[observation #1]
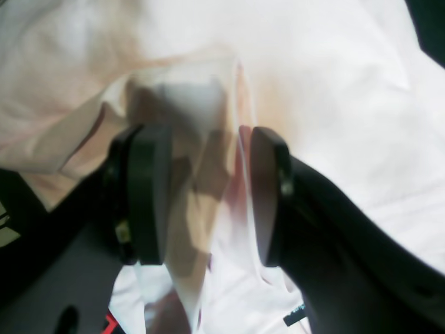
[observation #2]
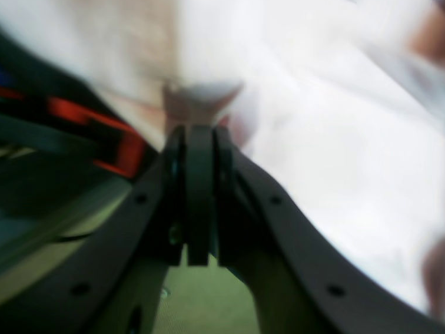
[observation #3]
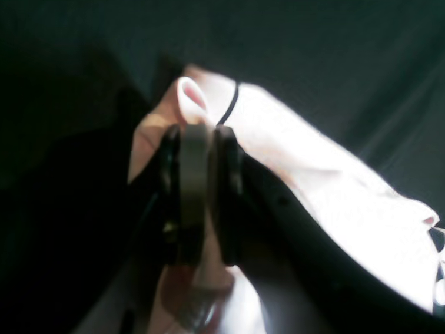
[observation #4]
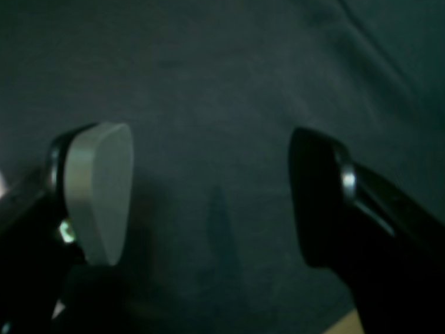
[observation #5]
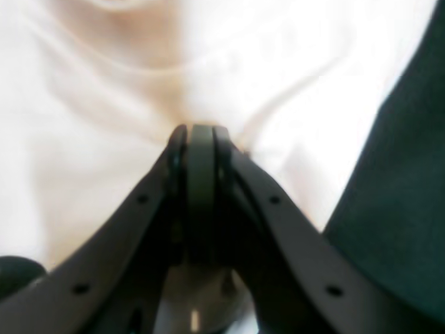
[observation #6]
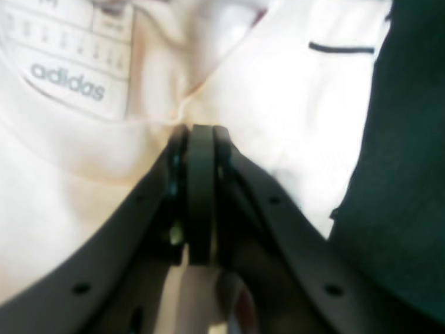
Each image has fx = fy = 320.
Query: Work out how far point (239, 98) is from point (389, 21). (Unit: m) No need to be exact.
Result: 0.06
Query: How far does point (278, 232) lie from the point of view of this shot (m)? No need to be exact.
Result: 0.07
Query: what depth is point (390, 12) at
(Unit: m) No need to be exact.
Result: 0.12
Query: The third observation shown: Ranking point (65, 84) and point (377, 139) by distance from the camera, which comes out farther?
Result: point (377, 139)
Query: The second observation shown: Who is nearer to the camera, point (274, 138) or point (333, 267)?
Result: point (333, 267)
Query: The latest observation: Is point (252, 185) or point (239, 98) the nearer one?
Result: point (252, 185)
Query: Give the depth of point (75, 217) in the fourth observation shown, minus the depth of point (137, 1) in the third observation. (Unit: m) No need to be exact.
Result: -0.05
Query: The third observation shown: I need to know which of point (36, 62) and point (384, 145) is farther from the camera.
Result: point (384, 145)
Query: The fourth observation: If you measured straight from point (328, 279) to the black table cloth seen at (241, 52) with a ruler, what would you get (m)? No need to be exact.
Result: 0.18
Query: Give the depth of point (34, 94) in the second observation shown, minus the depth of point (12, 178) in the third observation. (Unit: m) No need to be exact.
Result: 0.05
